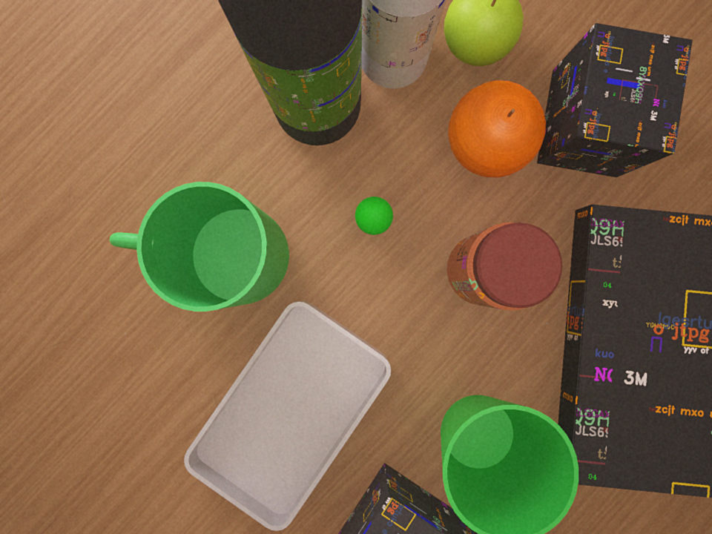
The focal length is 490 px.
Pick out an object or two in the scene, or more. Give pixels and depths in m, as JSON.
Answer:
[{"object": "ball", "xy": [374, 215], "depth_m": 0.392}, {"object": "jar", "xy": [506, 266], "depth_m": 0.319}]

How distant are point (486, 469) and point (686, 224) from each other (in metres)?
0.26

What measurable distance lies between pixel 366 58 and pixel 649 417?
1.191 ft

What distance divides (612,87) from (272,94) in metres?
0.24

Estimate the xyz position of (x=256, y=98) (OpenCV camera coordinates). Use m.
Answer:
(-0.086, -0.147, 0.428)

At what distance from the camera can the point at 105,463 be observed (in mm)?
418

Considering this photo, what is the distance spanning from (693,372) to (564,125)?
0.721ft

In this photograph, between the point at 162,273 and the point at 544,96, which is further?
the point at 544,96

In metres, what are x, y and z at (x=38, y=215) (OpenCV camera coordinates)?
(-0.275, -0.045, 0.426)

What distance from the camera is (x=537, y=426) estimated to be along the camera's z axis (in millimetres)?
362

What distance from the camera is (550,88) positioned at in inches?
16.64

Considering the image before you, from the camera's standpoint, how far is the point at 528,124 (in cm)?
35.9

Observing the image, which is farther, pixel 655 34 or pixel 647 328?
pixel 647 328

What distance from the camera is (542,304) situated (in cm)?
42.1

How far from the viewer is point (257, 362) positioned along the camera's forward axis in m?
0.42

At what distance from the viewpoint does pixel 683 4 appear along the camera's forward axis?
0.43 metres

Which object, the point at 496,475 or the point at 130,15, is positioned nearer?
the point at 496,475

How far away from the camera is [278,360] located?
1.369 feet
